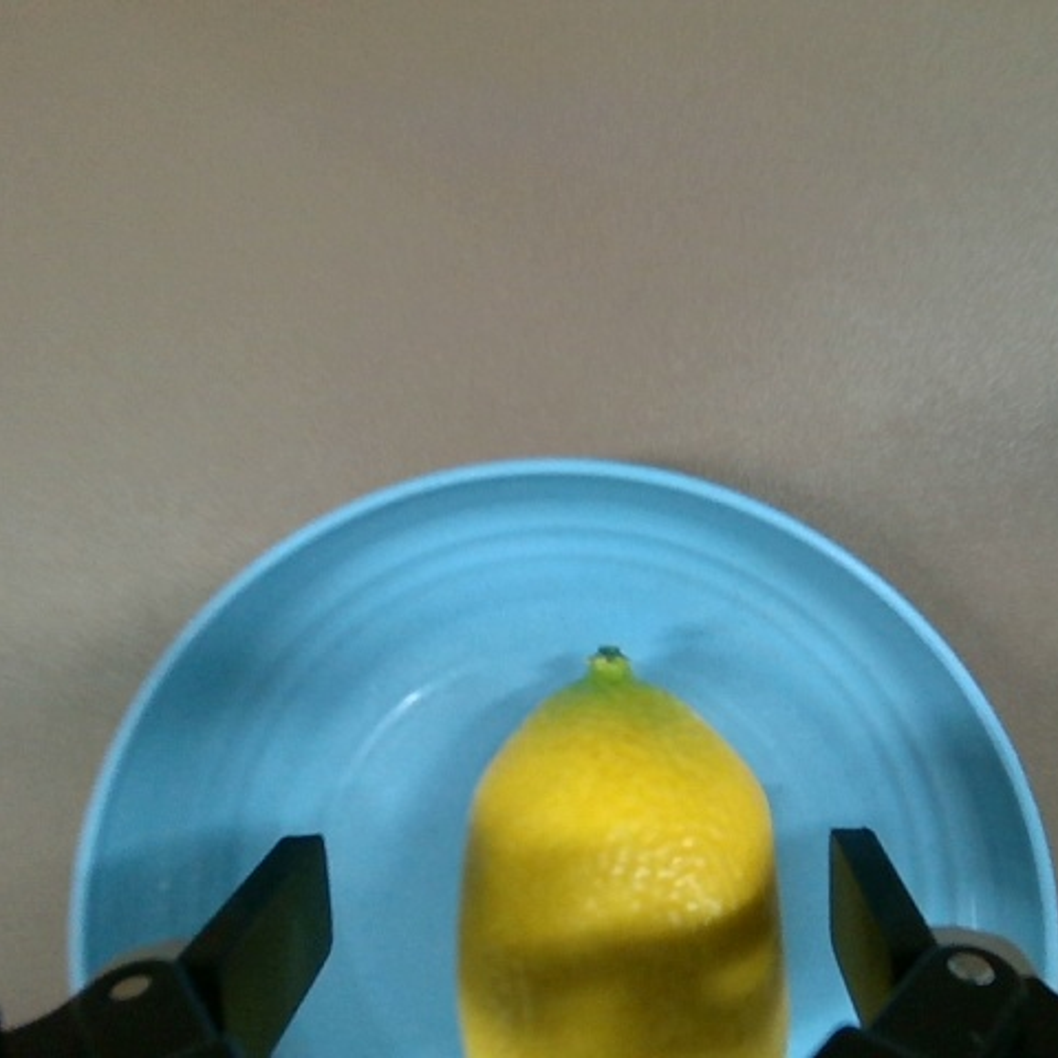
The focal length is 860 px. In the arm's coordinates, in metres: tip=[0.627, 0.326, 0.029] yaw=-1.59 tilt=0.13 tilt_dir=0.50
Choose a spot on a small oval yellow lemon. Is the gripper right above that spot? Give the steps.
Small oval yellow lemon: at (622, 871)
Spot straight below the gripper: (581, 843)
Gap right in the image ≈ 0.010 m
Gap up in the image ≈ 0.006 m (measured parallel to the ground, though from here the point appears below the landing spot)
Image right, in the arm's axes = (cos(yaw), sin(yaw)) = (cos(-1.59), sin(-1.59)) = (-0.019, -1.000)
Image up, in the arm's axes = (-sin(yaw), cos(yaw)) = (1.000, -0.019)
Move = gap right × image right + gap up × image up = 0.010 × (-0.019, -1.000) + 0.006 × (1.000, -0.019) = (0.006, -0.010) m
Target = tip + move = (0.627, 0.326) + (0.006, -0.010) = (0.633, 0.316) m
Length of the move = √(0.006² + (-0.010)²) = 0.012 m
Lined up (within 0.02 m)? 0.012 < 0.02, so yes
